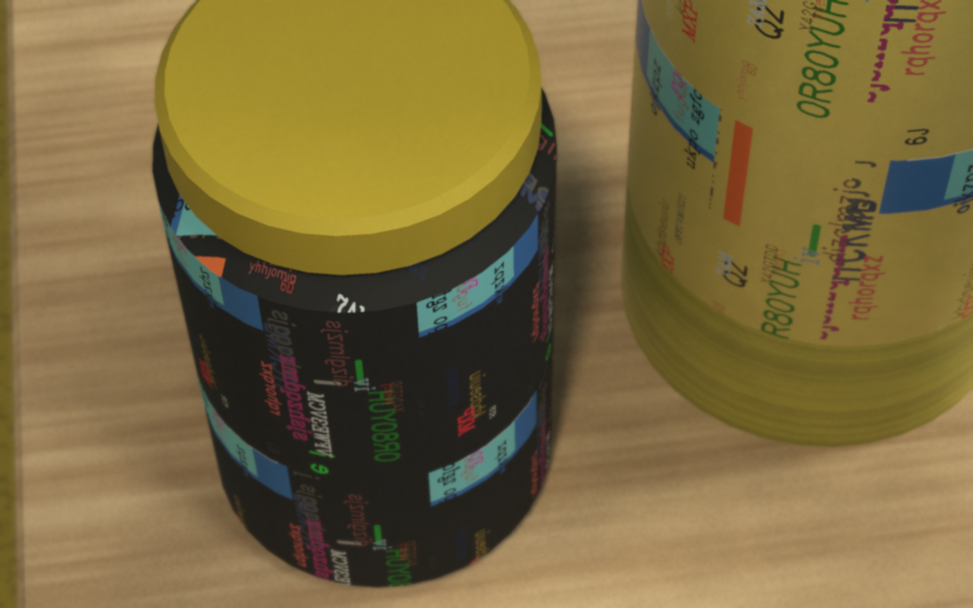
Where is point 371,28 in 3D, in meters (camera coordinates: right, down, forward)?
(-0.020, -0.048, 0.385)

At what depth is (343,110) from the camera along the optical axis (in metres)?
0.37

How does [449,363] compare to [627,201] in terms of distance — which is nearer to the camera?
[449,363]

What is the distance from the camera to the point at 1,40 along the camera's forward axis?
1.49 m

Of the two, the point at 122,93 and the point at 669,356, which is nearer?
the point at 669,356

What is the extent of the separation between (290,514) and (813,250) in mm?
115

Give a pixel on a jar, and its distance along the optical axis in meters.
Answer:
[365, 271], 0.371 meters

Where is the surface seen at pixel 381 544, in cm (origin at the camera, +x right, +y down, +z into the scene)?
(-2.1, 4.8, 44.3)

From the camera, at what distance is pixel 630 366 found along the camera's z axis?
0.49m

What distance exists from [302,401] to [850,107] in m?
0.11

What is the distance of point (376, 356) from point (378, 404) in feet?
0.05

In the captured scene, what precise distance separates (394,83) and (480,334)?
1.90 inches

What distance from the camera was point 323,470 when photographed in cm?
42.1

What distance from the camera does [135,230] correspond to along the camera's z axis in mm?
519

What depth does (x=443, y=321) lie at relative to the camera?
384mm

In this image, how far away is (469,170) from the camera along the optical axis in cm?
36.7

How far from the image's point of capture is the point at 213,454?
0.48 m
